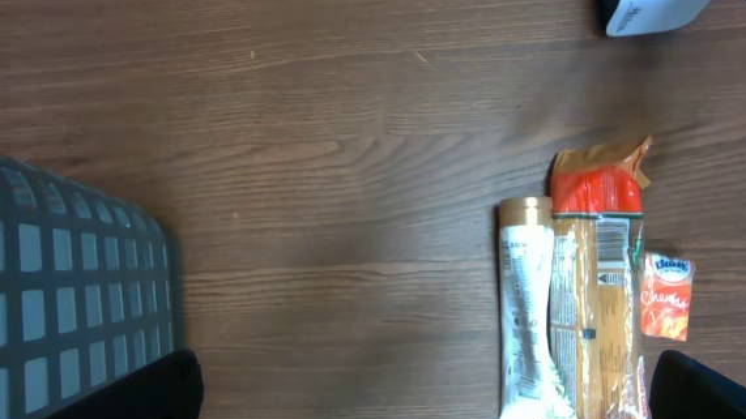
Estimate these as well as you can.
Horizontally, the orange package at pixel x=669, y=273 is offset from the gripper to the right.
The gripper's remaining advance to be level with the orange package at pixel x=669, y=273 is two hundred fifty-one millimetres.
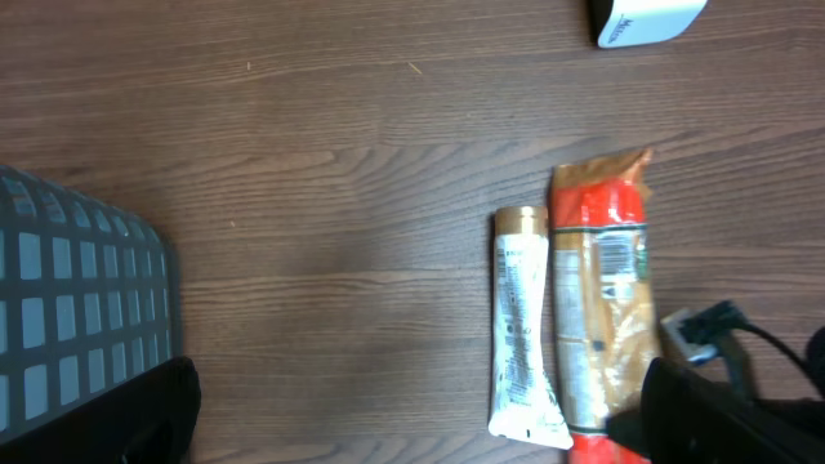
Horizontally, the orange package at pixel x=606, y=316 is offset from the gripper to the right.
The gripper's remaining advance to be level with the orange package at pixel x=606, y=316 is two hundred twenty millimetres.
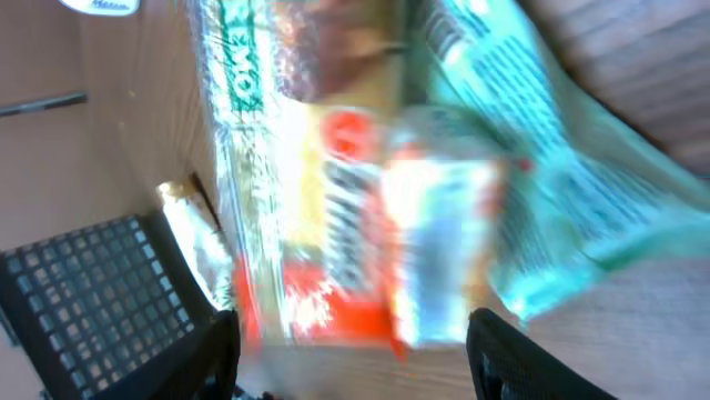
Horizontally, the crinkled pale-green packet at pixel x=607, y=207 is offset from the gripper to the right.
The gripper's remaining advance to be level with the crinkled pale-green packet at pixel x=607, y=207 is twenty-one millimetres.
